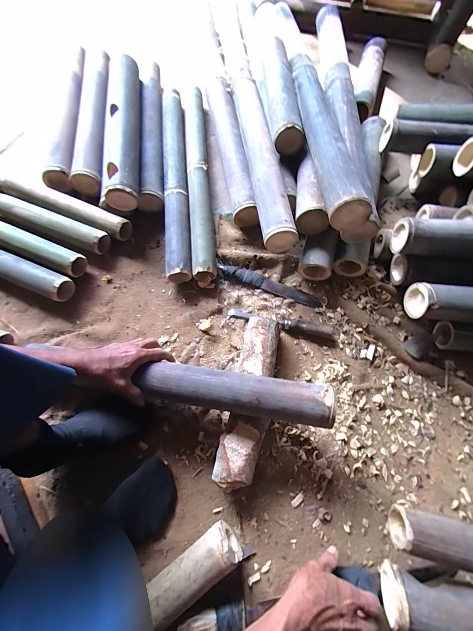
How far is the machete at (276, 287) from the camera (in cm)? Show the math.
Opposite edges: (217, 267), (321, 304)
Real size ≈ 27.6 cm
Apparent size = √((321 − 217)² + (304 − 267)²) = 110 px
Focal length ≈ 270 px
Distance from the camera = focal length × real size ÷ apparent size = 270 × 27.6 ÷ 110 = 67.7 cm
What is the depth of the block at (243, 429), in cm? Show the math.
Opposite edges: (267, 317), (230, 492)
Real size ≈ 36.9 cm
Apparent size = √((267 − 230)² + (492 − 317)²) = 179 px
Distance from the camera = focal length × real size ÷ apparent size = 270 × 36.9 ÷ 179 = 55.7 cm
